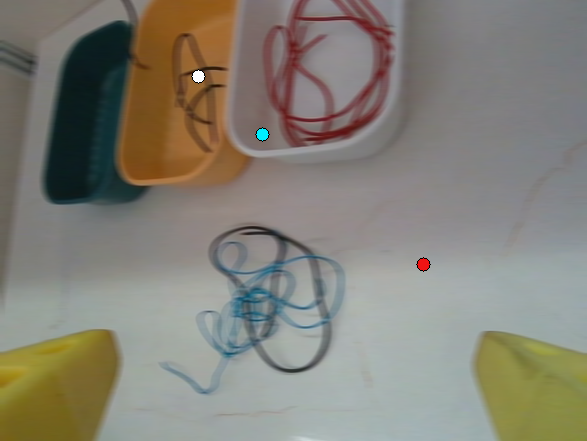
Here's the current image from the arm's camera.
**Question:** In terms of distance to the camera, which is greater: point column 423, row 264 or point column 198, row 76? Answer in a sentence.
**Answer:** Between point column 423, row 264 and point column 198, row 76, the object deeper in the scene is point column 198, row 76.

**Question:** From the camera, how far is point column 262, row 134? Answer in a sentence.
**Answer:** The distance from the camera to point column 262, row 134 is 0.373 meters.

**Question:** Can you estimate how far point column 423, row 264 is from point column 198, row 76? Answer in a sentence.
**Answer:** In the real scene, point column 198, row 76 and point column 423, row 264 are separated by 0.359 meters, point to point.

